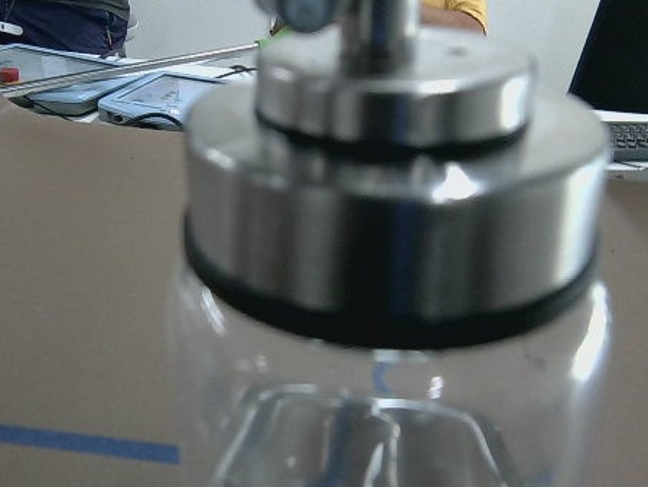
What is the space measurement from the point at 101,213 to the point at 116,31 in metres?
1.309

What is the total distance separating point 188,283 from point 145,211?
0.442ft

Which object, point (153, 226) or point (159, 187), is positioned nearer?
point (153, 226)

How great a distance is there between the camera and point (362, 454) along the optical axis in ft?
0.826

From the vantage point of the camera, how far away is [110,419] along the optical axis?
0.989 ft

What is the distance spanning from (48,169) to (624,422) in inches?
17.50

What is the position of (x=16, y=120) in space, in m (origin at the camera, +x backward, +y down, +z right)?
(-0.621, -0.117, -0.294)

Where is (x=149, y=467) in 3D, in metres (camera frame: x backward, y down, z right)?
(-0.281, 0.093, -0.073)

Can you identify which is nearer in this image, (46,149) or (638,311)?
(638,311)

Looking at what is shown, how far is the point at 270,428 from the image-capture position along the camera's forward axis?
26.2 cm

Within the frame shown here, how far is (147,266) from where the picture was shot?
16.47 inches

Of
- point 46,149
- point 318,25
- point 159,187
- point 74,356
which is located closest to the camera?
point 318,25

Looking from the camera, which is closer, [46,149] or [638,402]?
[638,402]

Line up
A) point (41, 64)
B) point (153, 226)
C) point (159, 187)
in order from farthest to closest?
point (41, 64) → point (159, 187) → point (153, 226)

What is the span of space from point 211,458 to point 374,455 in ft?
0.217

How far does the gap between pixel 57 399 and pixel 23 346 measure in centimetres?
4.6

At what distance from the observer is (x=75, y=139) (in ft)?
1.962

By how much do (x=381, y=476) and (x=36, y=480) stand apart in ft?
0.450

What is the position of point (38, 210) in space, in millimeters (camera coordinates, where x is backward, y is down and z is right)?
(-469, -24, -204)

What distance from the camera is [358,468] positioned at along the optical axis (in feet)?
0.811

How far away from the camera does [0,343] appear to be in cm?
33.8

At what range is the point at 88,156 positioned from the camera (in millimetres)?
564

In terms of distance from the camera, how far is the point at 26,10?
59.50 inches
